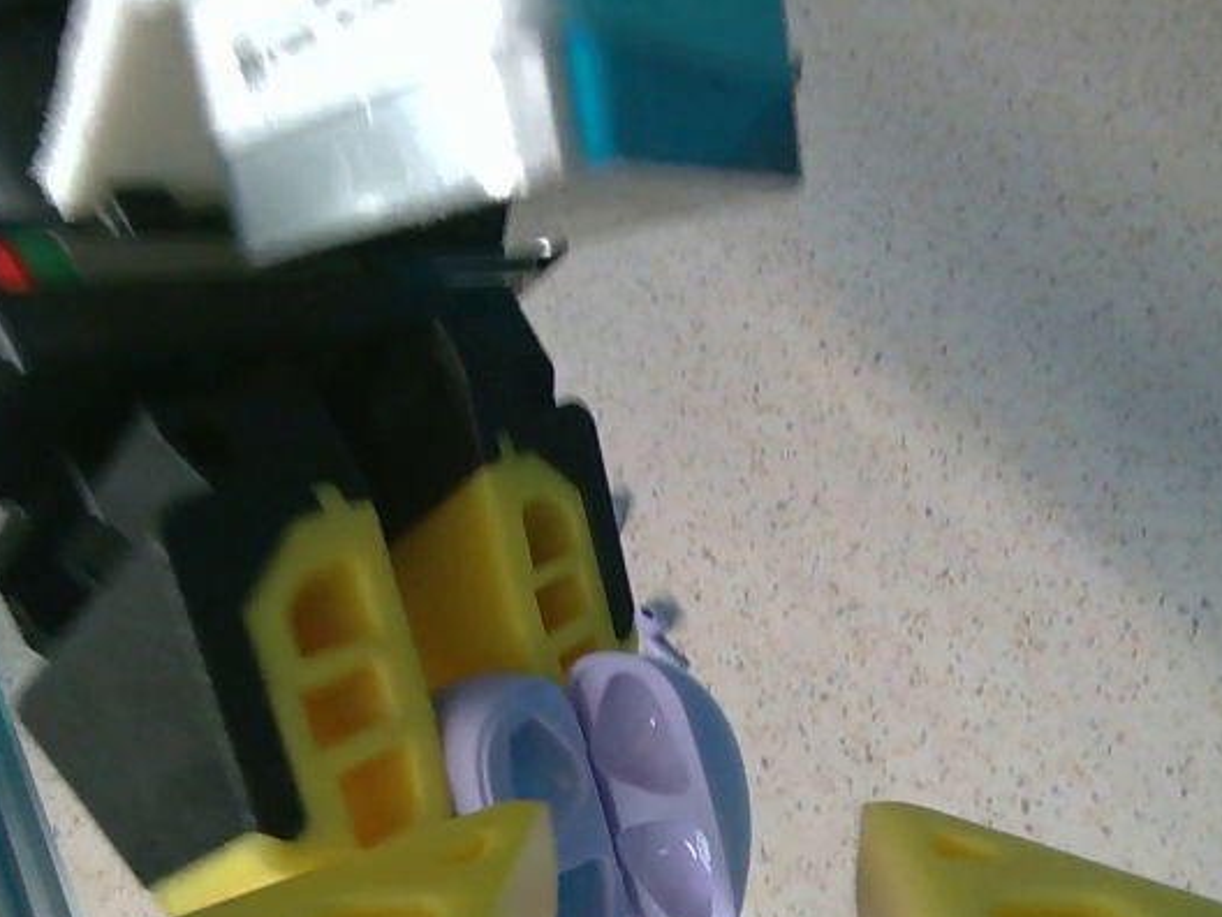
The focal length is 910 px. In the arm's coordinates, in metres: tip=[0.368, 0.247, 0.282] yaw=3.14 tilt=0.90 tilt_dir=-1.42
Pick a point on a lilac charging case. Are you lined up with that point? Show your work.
Lilac charging case: pixel (665, 749)
Where the gripper would land, going straight down: (750, 863)
Error right in the picture ≈ -0.010 m
Error up in the picture ≈ 0.014 m
Picture right, in the arm's axes = (cos(yaw), sin(yaw)) = (cos(3.14), sin(3.14)) = (-1.000, 0.002)
Picture up, in the arm's axes = (-sin(yaw), cos(yaw)) = (-0.002, -1.000)
Move = error right * picture right + error up * picture up = -0.010 * (-1.000, 0.002) + 0.014 * (-0.002, -1.000) = (0.010, -0.014) m
New position = tip + move = (0.368, 0.247) + (0.010, -0.014) = (0.378, 0.233) m
Distance to move = sqrt(0.010^2 + (-0.014)^2) = 0.017 m
Lined up (within 0.02 m)? 0.017 < 0.02, so yes
